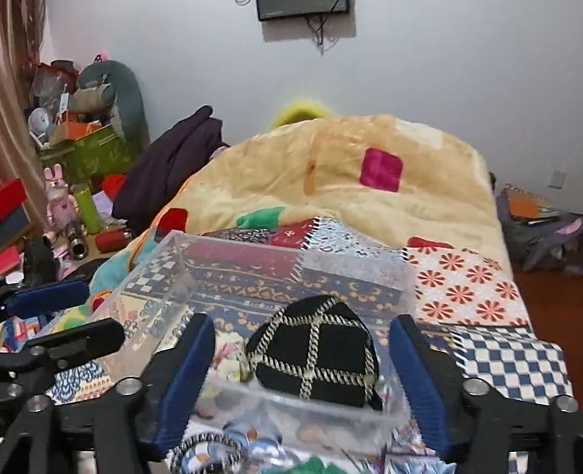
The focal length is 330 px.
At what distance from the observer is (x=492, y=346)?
28.2cm

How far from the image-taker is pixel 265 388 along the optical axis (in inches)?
9.74

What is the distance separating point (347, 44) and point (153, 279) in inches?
51.87

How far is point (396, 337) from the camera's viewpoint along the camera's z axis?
0.112 meters

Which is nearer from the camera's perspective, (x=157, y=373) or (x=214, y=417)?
(x=157, y=373)

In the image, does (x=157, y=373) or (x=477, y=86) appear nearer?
(x=157, y=373)

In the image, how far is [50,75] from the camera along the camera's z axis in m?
1.424

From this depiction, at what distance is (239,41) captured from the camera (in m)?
1.344

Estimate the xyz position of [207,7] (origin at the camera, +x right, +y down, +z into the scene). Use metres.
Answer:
(-0.403, -1.086, 1.268)

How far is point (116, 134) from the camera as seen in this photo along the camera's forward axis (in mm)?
1541

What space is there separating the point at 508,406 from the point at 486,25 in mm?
1519

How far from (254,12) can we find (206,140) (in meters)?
0.805

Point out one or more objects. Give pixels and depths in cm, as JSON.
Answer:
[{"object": "yellow blanket", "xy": [363, 167], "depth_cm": 67.0}, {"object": "green box", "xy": [99, 151], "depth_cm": 145.4}, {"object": "dark purple coat", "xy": [172, 163], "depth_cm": 84.2}, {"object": "patchwork quilt", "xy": [465, 291], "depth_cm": 42.7}, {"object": "bag", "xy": [547, 237], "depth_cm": 101.6}, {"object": "pink bunny toy", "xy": [58, 201], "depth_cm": 96.1}]

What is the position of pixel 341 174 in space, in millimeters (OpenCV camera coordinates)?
(103, -129, 677)

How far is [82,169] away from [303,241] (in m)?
1.422

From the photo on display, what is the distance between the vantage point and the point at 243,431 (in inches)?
9.25

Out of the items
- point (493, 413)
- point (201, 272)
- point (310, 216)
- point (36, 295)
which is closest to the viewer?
point (493, 413)

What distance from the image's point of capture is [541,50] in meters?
0.961
